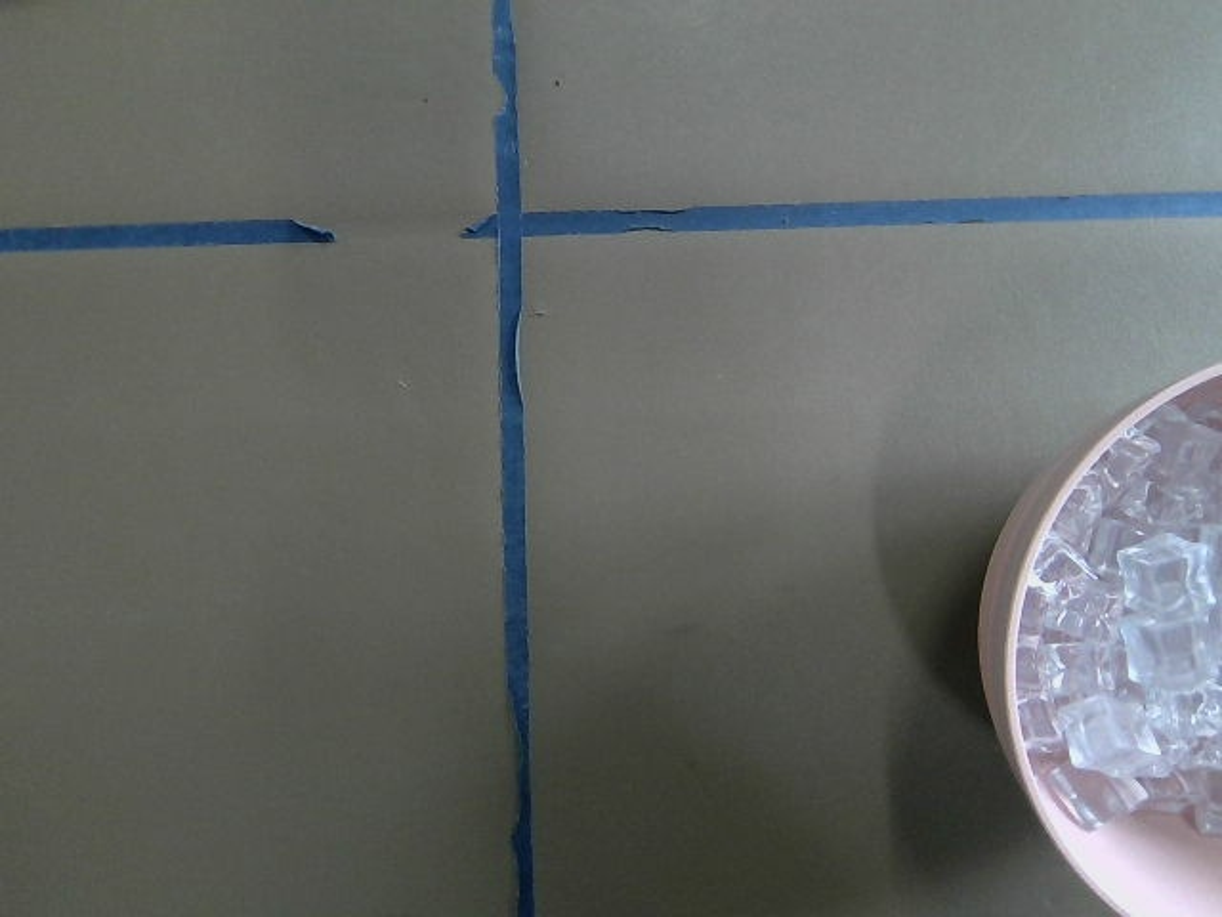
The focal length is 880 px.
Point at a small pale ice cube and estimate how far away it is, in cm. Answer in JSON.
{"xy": [1165, 572], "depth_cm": 31.6}
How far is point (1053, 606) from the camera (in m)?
0.318
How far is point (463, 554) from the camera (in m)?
0.373
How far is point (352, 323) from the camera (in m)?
0.371
